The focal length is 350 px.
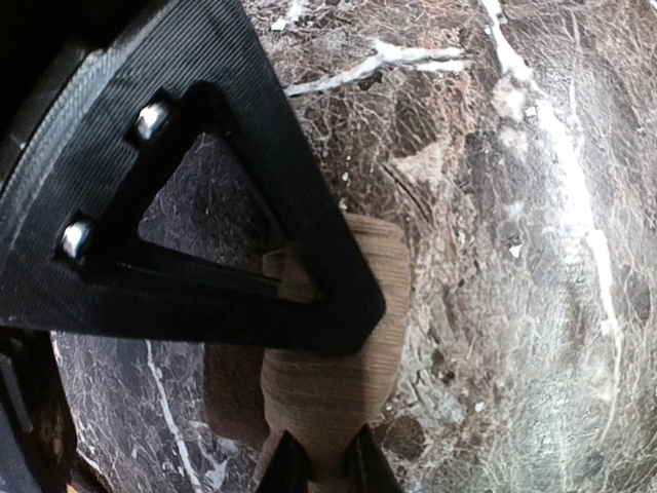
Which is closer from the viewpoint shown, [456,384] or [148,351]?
[456,384]

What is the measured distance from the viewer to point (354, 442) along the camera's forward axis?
7.4 centimetres

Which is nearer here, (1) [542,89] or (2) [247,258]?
(1) [542,89]

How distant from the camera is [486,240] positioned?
92 mm

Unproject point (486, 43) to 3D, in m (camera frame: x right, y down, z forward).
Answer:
(0.053, -0.065, 0.091)

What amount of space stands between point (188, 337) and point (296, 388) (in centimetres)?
2.9

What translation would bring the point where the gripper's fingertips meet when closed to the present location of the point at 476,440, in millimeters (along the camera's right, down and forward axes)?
(46, 7, 0)

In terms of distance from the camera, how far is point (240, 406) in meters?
0.110

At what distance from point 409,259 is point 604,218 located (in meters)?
0.061

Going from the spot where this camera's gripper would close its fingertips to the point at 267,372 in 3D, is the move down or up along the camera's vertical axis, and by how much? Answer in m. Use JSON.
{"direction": "up", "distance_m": 0.022}

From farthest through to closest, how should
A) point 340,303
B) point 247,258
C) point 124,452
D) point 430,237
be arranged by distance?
point 124,452 → point 247,258 → point 430,237 → point 340,303

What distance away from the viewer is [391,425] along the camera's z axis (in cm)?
10.0

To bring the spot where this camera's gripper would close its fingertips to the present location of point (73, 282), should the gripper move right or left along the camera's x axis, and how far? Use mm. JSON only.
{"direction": "left", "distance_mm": 41}

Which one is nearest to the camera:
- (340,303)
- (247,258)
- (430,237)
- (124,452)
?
(340,303)

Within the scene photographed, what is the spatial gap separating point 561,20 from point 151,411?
8.84 inches

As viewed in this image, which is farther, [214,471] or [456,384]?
[214,471]

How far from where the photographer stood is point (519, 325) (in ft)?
0.289

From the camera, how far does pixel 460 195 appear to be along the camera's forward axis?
9.5 cm

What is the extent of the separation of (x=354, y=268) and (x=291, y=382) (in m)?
0.030

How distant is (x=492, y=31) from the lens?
0.294 ft

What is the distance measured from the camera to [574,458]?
0.256 ft

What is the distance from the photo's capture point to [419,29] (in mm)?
98

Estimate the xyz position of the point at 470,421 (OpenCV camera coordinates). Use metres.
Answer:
(0.046, 0.053, 0.092)

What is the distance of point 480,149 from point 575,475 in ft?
0.361

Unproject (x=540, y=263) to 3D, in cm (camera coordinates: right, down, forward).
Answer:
(6.2, 0.4, 8.6)

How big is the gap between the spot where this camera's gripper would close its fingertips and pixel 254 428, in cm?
3.2

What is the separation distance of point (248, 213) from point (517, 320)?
92mm
